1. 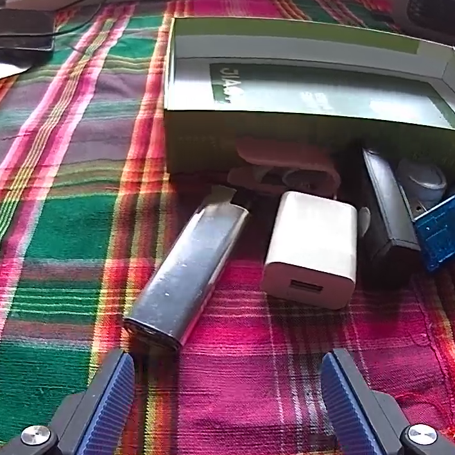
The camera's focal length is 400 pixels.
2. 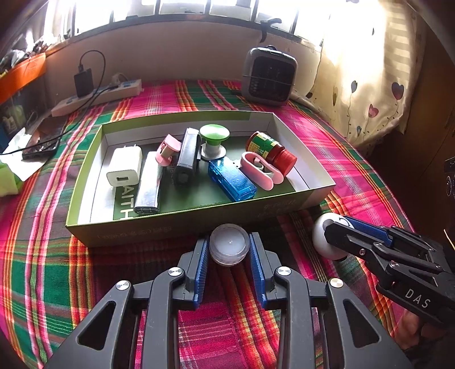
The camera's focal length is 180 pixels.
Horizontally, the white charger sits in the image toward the left.
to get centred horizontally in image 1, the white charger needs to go left.
